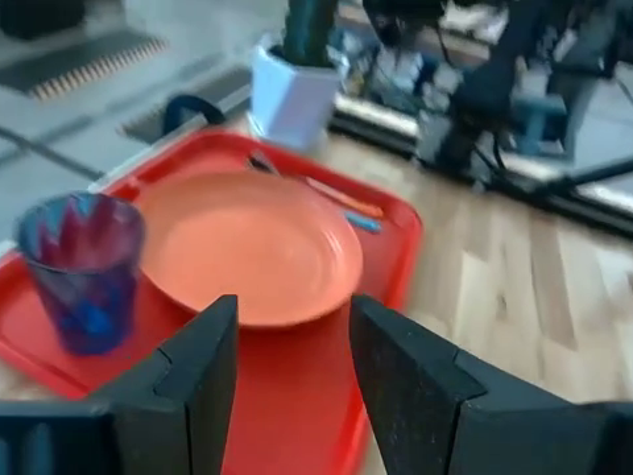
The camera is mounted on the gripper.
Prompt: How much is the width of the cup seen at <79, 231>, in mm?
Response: 77 millimeters

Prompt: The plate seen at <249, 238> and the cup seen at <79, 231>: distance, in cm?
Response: 20.6 centimeters

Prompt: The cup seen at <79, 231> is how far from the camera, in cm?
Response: 34.7 centimeters

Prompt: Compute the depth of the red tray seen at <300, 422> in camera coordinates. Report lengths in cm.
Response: 34.8 centimeters

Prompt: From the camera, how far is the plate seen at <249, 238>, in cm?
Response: 50.3 centimeters

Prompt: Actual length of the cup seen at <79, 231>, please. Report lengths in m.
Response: 0.126 meters

